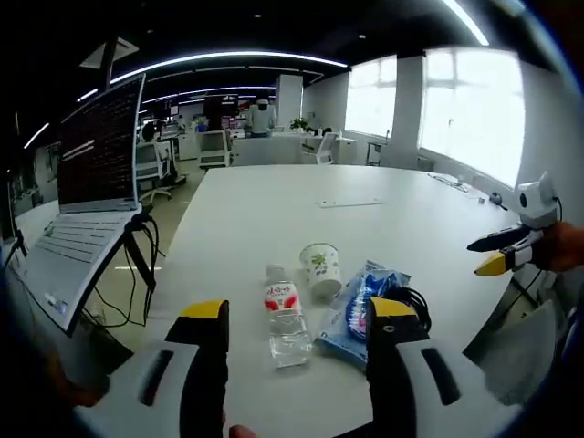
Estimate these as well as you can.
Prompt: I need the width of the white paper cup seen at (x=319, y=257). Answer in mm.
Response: Approximately 56 mm.

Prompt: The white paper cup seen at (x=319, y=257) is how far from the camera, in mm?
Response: I'd estimate 319 mm.

